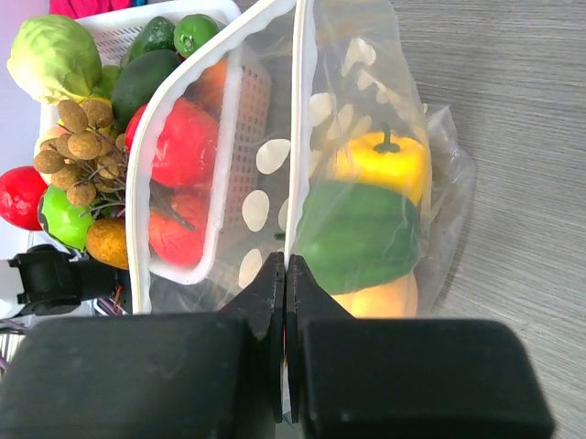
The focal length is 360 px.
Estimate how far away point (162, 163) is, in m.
0.30
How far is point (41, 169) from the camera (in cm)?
30.9
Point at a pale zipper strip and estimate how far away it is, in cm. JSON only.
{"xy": [299, 110], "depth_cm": 13.1}
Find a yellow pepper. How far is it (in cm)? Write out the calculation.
Location: (385, 163)
Opposite edges: (342, 148), (427, 176)
Span in the image = sqrt((427 - 342)^2 + (176 - 148)^2) = 89 px
Physical span: about 6.6 cm
Depth = focal length * physical span / span in the image = 360 * 6.6 / 89 = 26.7 cm
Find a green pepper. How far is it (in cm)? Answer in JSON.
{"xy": [357, 233], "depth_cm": 23.7}
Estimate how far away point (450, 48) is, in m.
0.31
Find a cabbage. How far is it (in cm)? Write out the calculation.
Location: (53, 57)
Opposite edges: (36, 99), (75, 21)
Span in the image = sqrt((75 - 36)^2 + (99 - 21)^2) = 87 px
Physical span: about 9.7 cm
Depth = focal length * physical span / span in the image = 360 * 9.7 / 87 = 40.1 cm
